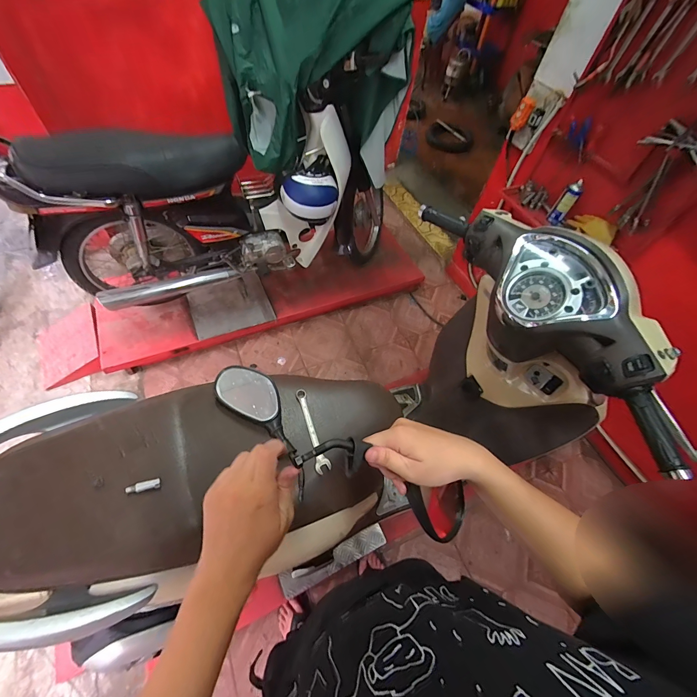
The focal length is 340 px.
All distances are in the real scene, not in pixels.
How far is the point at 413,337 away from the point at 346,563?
118.7 cm

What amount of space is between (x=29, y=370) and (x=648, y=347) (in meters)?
2.261

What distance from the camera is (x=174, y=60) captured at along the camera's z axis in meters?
1.750

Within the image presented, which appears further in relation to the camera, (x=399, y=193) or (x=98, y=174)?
(x=399, y=193)

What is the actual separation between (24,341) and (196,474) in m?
1.787

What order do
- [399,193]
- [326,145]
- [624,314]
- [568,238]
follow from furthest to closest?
[399,193]
[326,145]
[568,238]
[624,314]

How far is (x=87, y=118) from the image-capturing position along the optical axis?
5.851 feet

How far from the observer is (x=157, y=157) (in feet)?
3.770

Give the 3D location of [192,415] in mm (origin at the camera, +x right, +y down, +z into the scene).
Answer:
(-286, 123, 619)

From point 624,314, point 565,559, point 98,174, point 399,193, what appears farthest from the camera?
point 399,193

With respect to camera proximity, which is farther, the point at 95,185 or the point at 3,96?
the point at 3,96

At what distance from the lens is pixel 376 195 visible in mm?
1967

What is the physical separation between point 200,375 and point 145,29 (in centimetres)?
169.9

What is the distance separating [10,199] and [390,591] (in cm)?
146.9

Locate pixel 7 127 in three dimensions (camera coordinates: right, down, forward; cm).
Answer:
(-146.5, -94.7, 144.2)

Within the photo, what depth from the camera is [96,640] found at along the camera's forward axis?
711 mm

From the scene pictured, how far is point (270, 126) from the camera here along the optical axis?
1.349 m

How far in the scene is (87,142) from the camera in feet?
3.461

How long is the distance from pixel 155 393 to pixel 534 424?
1551 mm

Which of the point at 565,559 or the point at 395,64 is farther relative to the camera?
the point at 395,64

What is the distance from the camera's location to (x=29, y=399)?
1554mm

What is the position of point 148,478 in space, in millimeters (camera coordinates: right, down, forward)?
(-318, 208, 535)

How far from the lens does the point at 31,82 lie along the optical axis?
1.560 m
